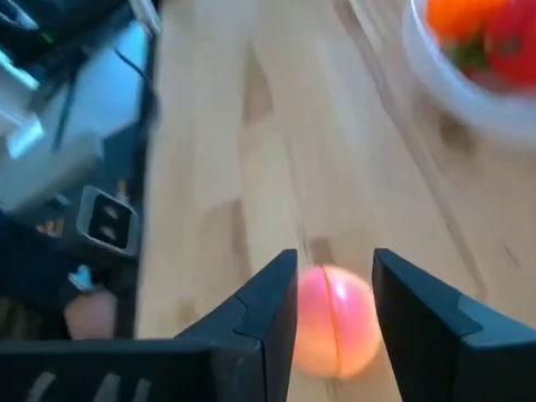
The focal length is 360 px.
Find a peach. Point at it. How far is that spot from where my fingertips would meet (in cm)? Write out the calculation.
Where the fingertips would meet: pixel (338, 265), depth ≈ 10.9 cm
Peach: pixel (334, 324), depth ≈ 16.1 cm
Ahead = object depth − fingertip depth = 16.1 − 10.9 = 5.2 cm
Right of the fingertips ≈ 0.3 cm
Down from the fingertips ≈ 3.5 cm
Distance = √(ahead² + right² + down²) = √(5.2² + 0.3² + 3.5²) = 6.3 cm
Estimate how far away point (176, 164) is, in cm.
32.2
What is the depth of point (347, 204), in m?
0.238
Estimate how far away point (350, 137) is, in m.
0.263
